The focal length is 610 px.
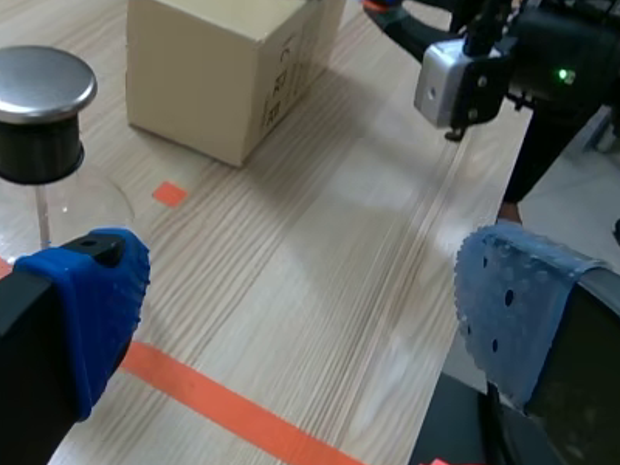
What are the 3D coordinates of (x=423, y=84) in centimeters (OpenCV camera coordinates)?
(6.2, -8.2, 34.3)

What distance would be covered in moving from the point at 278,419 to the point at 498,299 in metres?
0.22

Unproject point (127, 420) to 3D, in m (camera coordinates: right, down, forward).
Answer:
(-0.091, 0.094, 0.297)

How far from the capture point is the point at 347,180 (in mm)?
453

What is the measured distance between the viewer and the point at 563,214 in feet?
5.17

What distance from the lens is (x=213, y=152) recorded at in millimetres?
433

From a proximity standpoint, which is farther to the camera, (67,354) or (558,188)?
(558,188)

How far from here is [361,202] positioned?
440 mm

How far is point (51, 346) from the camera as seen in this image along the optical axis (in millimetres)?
96

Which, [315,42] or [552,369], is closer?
[552,369]

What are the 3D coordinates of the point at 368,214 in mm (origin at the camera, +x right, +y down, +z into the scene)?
(40, -12, 433)

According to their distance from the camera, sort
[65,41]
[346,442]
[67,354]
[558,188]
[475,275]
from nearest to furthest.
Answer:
[67,354], [475,275], [346,442], [65,41], [558,188]

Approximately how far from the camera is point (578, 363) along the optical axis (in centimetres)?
9.9

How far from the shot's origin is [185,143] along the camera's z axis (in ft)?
1.44

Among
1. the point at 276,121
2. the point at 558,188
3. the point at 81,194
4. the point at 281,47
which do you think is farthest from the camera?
the point at 558,188

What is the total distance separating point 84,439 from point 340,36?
0.45 meters

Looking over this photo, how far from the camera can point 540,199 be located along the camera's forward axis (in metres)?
1.60

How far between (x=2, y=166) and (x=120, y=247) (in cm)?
15.0

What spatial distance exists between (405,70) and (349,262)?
0.26 metres

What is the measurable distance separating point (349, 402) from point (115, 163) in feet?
0.74

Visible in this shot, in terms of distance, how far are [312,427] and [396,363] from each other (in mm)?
66

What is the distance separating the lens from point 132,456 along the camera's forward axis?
0.936 feet

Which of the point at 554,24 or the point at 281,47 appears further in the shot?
the point at 281,47
